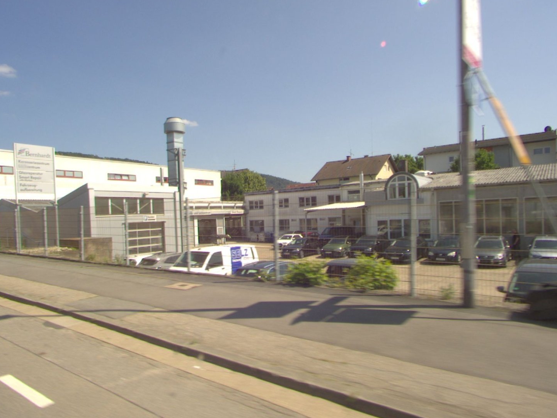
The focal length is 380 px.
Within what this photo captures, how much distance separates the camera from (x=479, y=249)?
533cm

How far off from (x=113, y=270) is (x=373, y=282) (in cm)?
633

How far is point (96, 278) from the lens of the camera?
8388mm

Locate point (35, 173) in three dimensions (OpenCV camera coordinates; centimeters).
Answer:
(-1074, -152, 1624)

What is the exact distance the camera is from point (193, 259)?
855cm

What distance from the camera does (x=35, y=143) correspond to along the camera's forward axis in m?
16.2

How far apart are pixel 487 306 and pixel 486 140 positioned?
59674 mm

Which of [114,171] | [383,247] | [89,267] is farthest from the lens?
[114,171]

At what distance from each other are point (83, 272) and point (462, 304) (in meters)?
11.6

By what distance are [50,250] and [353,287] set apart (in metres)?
13.9

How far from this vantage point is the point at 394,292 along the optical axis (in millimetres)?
6838

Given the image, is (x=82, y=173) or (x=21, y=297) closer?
(x=21, y=297)

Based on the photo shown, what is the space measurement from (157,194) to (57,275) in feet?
52.3

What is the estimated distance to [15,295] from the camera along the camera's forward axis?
23.4 ft

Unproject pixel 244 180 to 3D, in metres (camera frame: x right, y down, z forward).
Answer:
(-7.15, -5.77, 79.59)

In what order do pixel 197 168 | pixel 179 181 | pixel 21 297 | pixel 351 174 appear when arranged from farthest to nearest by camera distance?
pixel 351 174 → pixel 197 168 → pixel 179 181 → pixel 21 297

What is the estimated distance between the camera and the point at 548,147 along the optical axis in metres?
57.2

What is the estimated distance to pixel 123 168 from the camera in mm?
51389

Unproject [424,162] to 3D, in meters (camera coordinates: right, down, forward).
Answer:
(24.11, -7.37, 64.81)

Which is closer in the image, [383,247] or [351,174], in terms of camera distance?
[383,247]

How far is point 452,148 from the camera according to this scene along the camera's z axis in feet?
203

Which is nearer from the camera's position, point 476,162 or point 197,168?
point 476,162

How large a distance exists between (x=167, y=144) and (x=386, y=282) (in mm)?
22611
